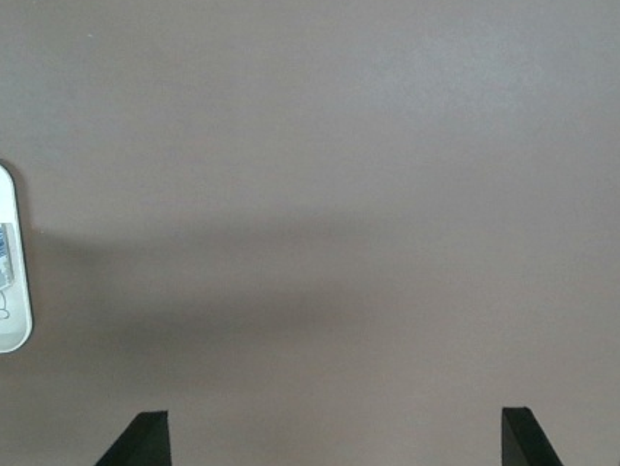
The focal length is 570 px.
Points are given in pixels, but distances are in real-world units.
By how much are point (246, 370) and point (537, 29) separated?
489 mm

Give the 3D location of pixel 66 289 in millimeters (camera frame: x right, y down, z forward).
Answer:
(-270, 62, 664)

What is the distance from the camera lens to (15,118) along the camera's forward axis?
638 mm

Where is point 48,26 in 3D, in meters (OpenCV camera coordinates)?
(-0.273, -0.218, 0.616)

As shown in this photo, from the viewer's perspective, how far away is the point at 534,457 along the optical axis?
0.388 ft

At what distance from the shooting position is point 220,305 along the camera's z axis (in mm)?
647

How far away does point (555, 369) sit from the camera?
61.4 centimetres

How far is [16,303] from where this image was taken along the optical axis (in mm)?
666

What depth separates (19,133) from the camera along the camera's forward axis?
640 millimetres

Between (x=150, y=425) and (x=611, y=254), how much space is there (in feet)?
1.888

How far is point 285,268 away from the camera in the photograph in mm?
631

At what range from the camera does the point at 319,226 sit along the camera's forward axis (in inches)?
24.34

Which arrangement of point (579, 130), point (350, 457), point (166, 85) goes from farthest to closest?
1. point (350, 457)
2. point (166, 85)
3. point (579, 130)

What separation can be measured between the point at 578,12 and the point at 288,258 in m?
0.403

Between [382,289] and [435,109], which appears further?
[382,289]

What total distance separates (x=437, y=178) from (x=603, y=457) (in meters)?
0.381

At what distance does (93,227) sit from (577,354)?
1.826 feet

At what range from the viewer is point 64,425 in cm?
69.3

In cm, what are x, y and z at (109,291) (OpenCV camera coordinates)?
(-22.1, 6.5, 65.9)

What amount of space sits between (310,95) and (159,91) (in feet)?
0.529

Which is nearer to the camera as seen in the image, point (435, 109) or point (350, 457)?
point (435, 109)

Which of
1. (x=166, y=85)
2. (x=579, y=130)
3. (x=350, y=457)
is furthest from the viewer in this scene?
(x=350, y=457)

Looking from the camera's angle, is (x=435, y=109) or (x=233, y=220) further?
(x=233, y=220)
